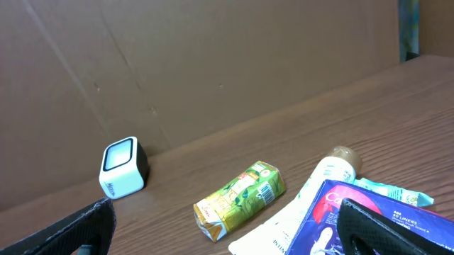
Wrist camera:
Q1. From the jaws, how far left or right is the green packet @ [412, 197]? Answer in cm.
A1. Something like 19.5cm to the right.

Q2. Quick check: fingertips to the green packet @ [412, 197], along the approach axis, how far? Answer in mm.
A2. Around 115mm to go.

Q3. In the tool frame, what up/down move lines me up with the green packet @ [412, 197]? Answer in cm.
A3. Move the gripper 9.5cm down.

